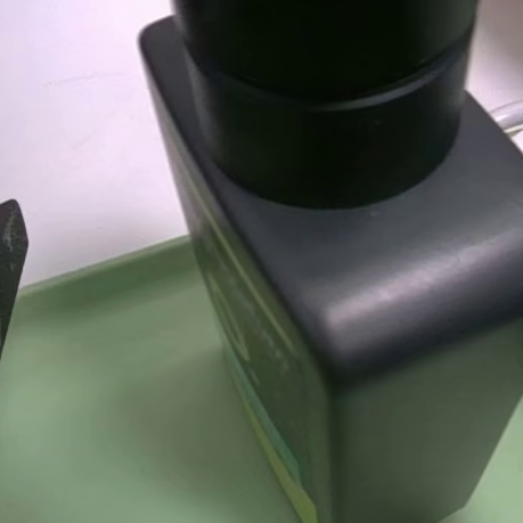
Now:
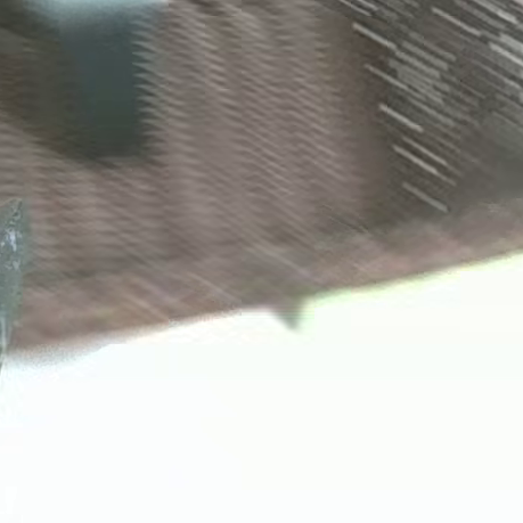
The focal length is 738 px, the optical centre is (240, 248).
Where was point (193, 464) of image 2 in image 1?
out of view
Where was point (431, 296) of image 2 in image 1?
out of view
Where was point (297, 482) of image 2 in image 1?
out of view
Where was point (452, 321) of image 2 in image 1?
out of view
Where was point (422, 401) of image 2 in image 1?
out of view
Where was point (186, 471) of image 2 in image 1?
out of view
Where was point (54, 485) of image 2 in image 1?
out of view
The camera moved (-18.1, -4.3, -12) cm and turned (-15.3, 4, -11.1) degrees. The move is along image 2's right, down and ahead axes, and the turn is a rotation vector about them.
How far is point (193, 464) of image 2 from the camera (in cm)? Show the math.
Match in image 1: out of view, so can't triangulate
Estimated depth: about 27.6 cm
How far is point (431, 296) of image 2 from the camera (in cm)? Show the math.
Match in image 1: out of view, so can't triangulate
Estimated depth: about 30.3 cm
